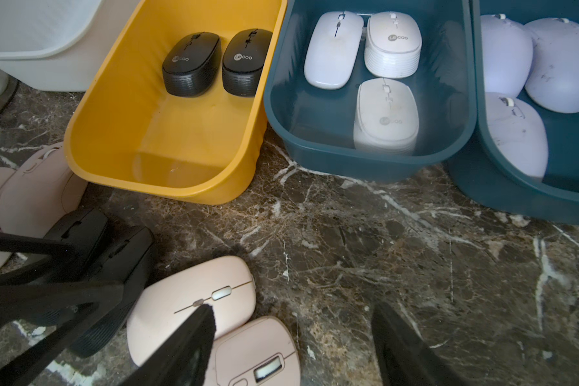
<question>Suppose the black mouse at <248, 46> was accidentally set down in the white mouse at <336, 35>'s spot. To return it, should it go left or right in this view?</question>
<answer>left</answer>
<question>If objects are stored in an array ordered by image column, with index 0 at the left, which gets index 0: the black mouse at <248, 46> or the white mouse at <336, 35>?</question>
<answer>the black mouse</answer>
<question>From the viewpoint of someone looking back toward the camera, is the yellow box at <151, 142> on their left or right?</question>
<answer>right</answer>
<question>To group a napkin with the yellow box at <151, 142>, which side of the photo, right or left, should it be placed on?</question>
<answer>left</answer>
